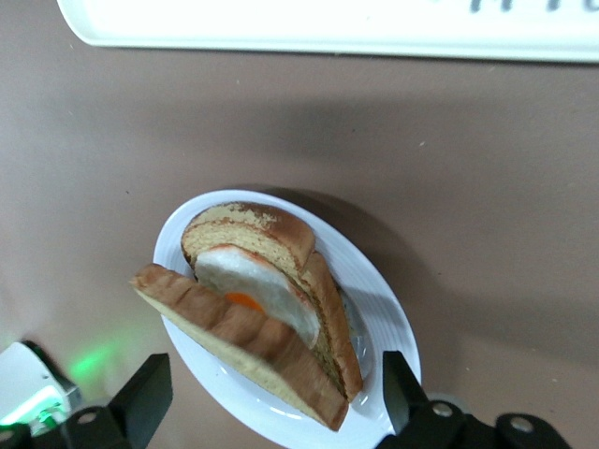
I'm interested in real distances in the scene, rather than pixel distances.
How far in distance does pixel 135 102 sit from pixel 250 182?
0.117 meters

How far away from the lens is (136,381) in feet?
0.405

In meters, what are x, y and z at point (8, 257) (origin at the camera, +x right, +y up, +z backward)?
(-0.426, -0.046, -0.522)

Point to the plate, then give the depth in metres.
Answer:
(380, 309), 0.201 metres

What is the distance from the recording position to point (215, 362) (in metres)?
0.298

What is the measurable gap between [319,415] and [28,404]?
63.7 centimetres

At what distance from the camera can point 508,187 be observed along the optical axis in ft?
0.579

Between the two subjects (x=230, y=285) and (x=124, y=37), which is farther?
(x=124, y=37)

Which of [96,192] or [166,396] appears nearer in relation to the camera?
[166,396]

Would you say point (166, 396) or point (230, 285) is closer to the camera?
point (166, 396)

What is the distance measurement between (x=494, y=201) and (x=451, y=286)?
0.056 m

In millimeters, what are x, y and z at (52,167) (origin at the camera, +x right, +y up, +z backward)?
(-258, 60, -373)

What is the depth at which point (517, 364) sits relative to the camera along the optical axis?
8.13 inches

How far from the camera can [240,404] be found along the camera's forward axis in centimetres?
30.7

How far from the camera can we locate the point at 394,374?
0.129 metres

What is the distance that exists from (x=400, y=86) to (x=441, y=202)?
65 millimetres

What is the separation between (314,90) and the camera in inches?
8.10

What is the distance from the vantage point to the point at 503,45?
155 mm
